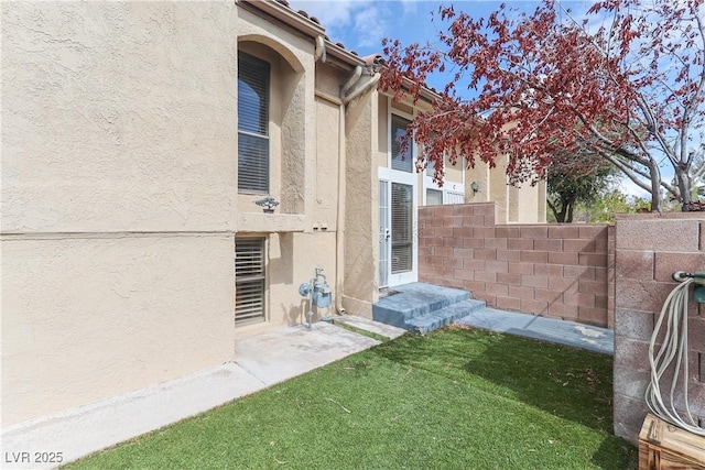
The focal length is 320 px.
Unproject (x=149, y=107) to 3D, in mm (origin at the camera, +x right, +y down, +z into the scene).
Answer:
(-2760, -1735, 4355)

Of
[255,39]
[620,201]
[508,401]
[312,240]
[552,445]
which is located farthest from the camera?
[620,201]

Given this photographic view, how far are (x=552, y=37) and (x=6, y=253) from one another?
25.0 ft

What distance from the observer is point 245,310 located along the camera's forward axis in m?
6.56

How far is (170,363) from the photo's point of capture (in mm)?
4590

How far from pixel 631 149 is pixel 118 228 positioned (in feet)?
25.1

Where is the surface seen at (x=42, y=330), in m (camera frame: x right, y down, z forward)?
(-3.56, 1.10, 3.68)

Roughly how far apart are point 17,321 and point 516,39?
7.38m

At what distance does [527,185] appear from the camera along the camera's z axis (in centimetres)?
1487

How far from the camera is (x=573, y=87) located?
436 centimetres

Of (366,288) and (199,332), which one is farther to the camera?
(366,288)

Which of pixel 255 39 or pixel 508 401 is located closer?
pixel 508 401

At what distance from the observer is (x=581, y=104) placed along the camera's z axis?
4348 millimetres

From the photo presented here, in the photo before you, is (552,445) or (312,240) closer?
(552,445)

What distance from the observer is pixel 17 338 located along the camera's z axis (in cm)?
354

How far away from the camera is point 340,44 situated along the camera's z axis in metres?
7.18

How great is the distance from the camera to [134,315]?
4281 millimetres

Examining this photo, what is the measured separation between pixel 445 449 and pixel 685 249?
310 centimetres

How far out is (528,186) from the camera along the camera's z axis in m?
14.9

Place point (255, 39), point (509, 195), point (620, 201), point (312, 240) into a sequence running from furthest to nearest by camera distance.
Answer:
1. point (620, 201)
2. point (509, 195)
3. point (312, 240)
4. point (255, 39)

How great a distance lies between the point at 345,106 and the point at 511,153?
4.35m

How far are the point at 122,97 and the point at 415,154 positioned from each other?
789 cm

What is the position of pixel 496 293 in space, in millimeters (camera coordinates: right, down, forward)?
(4003, 1626, 8930)
